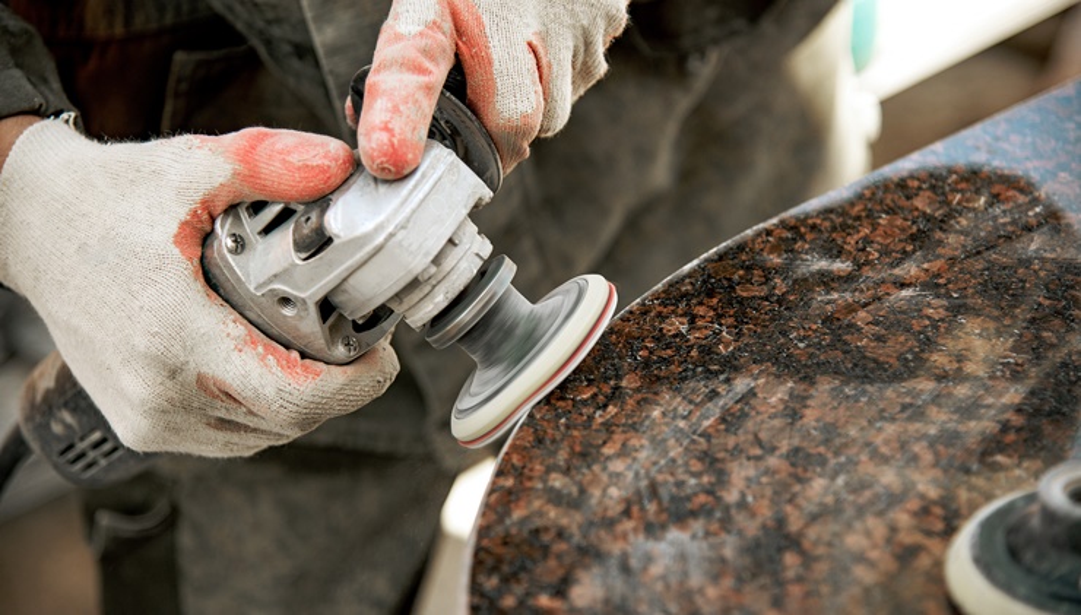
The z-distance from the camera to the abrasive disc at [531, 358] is 62 centimeters.
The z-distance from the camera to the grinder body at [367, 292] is 60 centimeters.
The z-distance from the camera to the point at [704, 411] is 59 centimeters.
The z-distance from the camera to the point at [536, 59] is 69 centimeters.
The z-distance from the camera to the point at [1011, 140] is 73 centimeters.
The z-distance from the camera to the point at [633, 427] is 59 centimeters.
